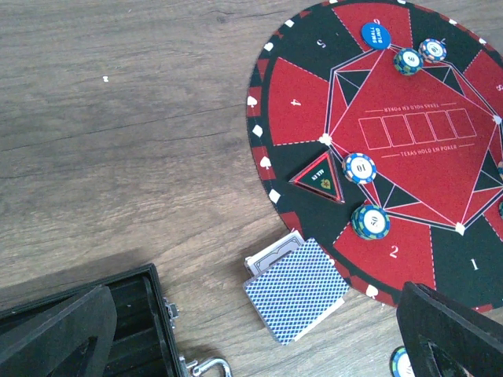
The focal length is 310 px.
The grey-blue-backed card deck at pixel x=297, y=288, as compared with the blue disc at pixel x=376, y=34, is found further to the left in the image.
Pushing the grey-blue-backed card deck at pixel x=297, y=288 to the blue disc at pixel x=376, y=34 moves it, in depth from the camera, farther
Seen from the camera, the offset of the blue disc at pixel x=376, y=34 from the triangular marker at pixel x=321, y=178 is 10.5 centimetres to the right, 22.3 centimetres up and 9.5 centimetres forward.
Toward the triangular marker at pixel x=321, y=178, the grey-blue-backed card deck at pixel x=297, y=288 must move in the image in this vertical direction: up.
